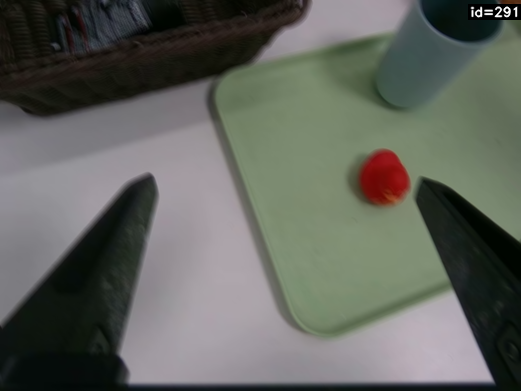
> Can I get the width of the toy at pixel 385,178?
4.2cm
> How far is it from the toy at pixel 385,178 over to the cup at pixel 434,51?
10.8cm
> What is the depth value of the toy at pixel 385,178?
29.9cm
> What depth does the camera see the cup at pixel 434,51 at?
28.0cm
